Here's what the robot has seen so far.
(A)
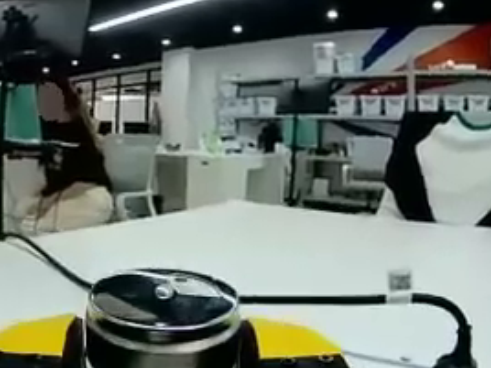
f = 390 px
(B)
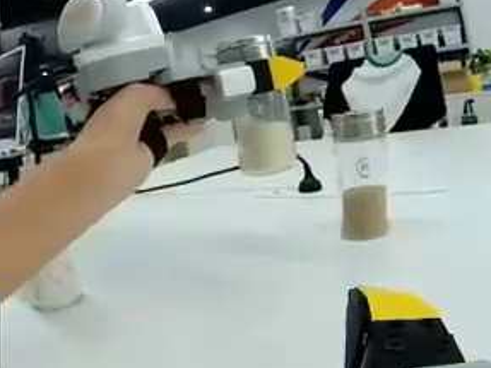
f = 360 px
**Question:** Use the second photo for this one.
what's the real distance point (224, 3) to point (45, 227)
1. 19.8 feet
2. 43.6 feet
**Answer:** 1.

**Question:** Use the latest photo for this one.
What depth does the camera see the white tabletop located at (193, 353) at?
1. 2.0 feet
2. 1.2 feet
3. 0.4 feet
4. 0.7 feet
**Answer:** 4.

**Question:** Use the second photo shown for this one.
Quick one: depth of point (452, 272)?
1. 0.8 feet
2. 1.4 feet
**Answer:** 1.

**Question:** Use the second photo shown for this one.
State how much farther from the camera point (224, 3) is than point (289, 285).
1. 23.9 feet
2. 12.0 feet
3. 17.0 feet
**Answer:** 3.

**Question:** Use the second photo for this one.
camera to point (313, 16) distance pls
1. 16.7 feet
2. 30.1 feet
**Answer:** 1.

